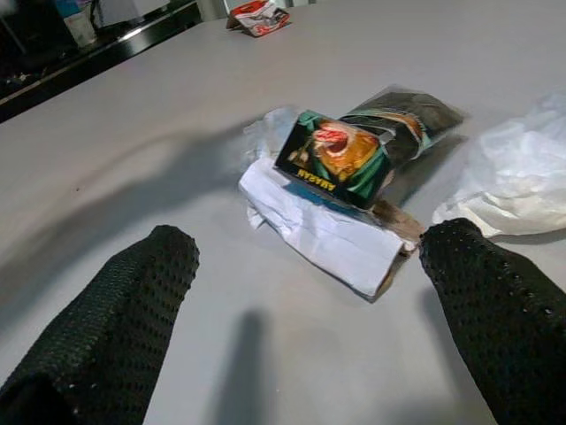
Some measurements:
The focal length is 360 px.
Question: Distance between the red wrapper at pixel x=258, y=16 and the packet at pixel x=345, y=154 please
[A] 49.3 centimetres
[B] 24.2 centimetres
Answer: [A]

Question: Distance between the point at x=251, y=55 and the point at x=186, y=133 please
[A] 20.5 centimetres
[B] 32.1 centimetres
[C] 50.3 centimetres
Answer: [A]

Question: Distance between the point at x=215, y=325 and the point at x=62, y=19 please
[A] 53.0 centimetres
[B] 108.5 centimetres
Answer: [B]

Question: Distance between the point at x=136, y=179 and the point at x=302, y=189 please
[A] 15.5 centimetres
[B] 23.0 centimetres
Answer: [A]

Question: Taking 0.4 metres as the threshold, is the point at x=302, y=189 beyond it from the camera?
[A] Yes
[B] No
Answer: [B]

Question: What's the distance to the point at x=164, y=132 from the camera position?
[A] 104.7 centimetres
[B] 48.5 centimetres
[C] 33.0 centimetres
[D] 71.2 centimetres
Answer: [C]

